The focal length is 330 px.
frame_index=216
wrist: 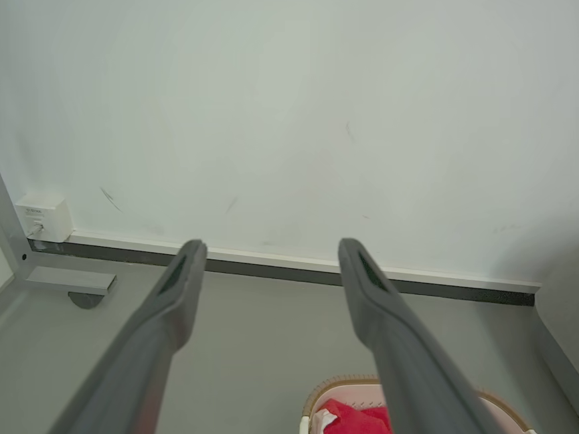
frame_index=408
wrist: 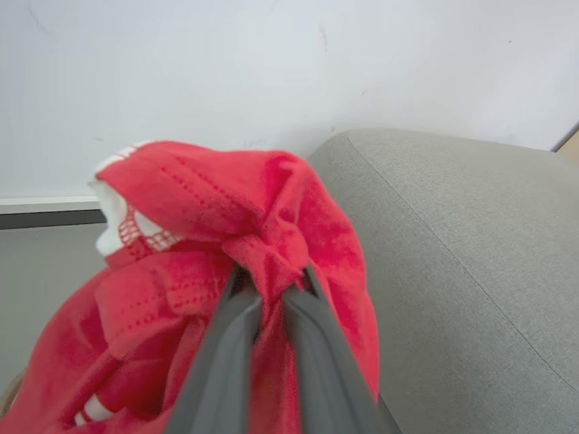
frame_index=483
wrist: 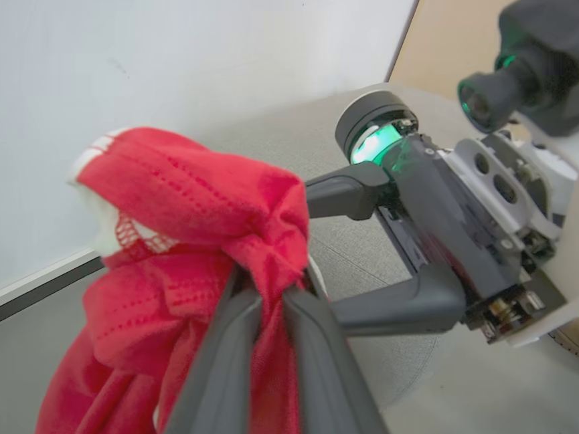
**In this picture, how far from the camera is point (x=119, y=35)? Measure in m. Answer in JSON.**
{"estimate_m": 0.513}

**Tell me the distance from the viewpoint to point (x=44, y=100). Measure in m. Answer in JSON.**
{"estimate_m": 0.464}

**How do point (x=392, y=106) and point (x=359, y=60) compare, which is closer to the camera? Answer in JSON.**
{"estimate": "point (x=392, y=106)"}

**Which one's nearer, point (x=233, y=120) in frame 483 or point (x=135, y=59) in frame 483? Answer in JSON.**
{"estimate": "point (x=135, y=59) in frame 483"}

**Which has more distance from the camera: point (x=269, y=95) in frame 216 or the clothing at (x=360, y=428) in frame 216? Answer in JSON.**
{"estimate": "point (x=269, y=95) in frame 216"}

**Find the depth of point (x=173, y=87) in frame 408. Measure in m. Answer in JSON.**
{"estimate_m": 0.523}

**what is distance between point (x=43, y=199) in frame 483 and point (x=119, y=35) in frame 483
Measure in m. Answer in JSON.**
{"estimate_m": 0.307}

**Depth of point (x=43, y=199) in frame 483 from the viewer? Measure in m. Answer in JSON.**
{"estimate_m": 0.527}

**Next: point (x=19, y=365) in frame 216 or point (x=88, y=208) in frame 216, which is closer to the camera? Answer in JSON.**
{"estimate": "point (x=19, y=365) in frame 216"}

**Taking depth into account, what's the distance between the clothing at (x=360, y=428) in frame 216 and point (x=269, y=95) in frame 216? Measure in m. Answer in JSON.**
{"estimate_m": 0.518}

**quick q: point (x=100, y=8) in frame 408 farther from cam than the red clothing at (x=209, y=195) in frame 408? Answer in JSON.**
{"estimate": true}

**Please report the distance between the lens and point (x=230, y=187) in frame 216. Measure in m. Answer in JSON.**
{"estimate_m": 0.663}

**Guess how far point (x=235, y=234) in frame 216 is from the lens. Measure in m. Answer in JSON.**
{"estimate_m": 0.729}

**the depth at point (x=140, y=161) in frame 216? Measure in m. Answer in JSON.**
{"estimate_m": 0.635}

